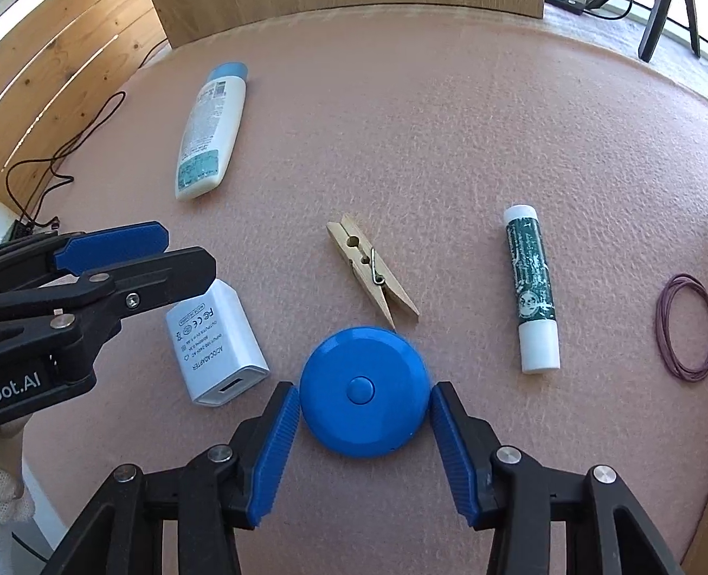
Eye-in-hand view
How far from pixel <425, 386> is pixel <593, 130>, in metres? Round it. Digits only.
0.19
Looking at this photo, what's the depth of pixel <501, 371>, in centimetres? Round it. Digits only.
12
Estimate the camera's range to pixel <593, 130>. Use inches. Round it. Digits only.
6
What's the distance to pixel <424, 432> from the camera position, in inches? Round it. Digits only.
5
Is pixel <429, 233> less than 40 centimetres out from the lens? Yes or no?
Yes
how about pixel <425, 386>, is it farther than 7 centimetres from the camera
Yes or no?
Yes
